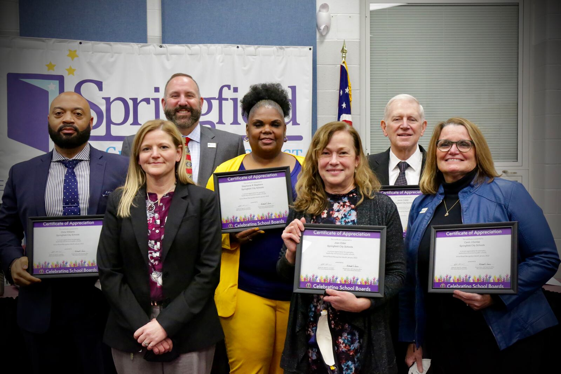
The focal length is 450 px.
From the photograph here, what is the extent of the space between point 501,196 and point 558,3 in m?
4.58

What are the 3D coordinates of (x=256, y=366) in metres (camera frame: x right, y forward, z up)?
(-0.13, 2.49, -1.00)

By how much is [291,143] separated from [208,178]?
77.2 inches

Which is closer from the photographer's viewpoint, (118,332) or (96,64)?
(118,332)

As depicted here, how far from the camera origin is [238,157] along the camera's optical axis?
288cm

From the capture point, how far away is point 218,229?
7.34ft

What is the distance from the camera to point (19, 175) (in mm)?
2701

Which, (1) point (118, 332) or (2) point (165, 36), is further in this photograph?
(2) point (165, 36)

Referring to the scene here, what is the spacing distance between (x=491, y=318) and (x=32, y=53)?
16.5 ft

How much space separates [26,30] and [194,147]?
121 inches

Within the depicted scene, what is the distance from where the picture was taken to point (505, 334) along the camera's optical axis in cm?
204

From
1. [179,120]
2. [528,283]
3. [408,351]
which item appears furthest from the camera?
[179,120]

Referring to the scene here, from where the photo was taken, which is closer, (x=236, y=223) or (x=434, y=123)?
(x=236, y=223)

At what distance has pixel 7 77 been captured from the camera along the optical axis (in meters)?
4.84

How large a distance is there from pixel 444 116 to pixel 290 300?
4.09m

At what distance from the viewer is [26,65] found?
4859mm

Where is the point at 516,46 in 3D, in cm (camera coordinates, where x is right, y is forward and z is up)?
(294, 559, 175)

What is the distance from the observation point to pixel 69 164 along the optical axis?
108 inches

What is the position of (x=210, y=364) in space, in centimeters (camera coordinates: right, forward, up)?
(-35, 227, -89)

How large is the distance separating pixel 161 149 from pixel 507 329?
1834mm

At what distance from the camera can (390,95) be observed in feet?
18.2

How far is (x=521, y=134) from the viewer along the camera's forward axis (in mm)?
5586

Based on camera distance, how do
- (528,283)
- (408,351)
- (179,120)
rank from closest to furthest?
(528,283) → (408,351) → (179,120)
